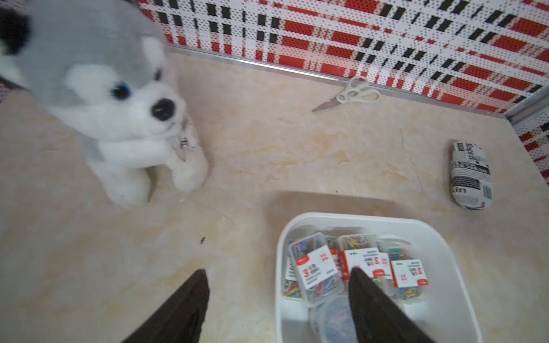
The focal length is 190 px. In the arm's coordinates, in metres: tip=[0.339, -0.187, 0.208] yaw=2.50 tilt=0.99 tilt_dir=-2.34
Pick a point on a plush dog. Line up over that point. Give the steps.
Plush dog: pixel (84, 53)
Spot straight below the gripper: (249, 282)
Gap right in the image ≈ -0.134 m
Gap up in the image ≈ 0.126 m
Image right, in the arm's axes = (cos(yaw), sin(yaw)) = (cos(2.50), sin(2.50)) = (-0.801, 0.598)
Image up, in the arm's axes = (-sin(yaw), cos(yaw)) = (-0.598, -0.801)
Move = gap right * image right + gap up * image up = -0.134 * (-0.801, 0.598) + 0.126 * (-0.598, -0.801) = (0.032, -0.181) m
Goal = tip + move = (0.339, -0.187) + (0.032, -0.181) = (0.371, -0.368) m
Length of the move = sqrt(0.032^2 + (-0.181)^2) = 0.184 m
Lined up already (within 0.02 m)? 0.184 >= 0.02, so no
